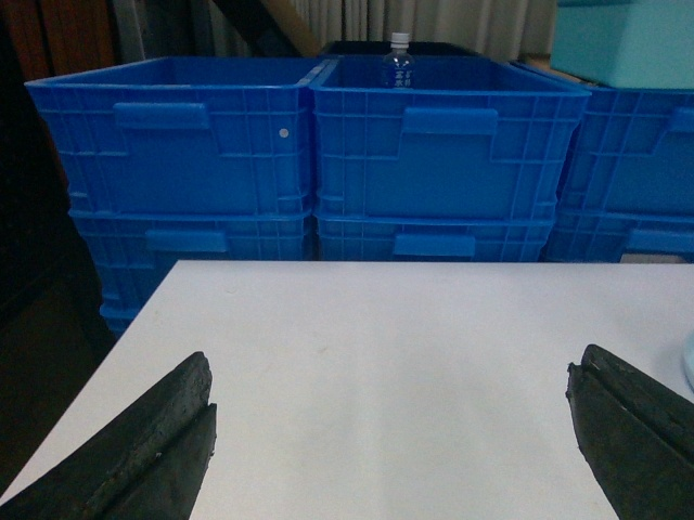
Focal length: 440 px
Query: Where along the depth axis is the spot at pixel (538,492), counting from the camera? Answer in a sentence.
Result: In camera coordinates, the spot at pixel (538,492) has a depth of 30.1cm.
Query: What is the distance between the camera and the spot at pixel (196,274)? Answer in a sentence.
Result: The camera is separated from the spot at pixel (196,274) by 53.9cm.
Query: what depth is the spot at pixel (621,192) at
Answer in a sentence.
Result: The distance between the lens and the spot at pixel (621,192) is 57.9cm.
Query: The spot at pixel (180,453) is it farther from camera than the spot at pixel (402,211)? True or false?
Result: false
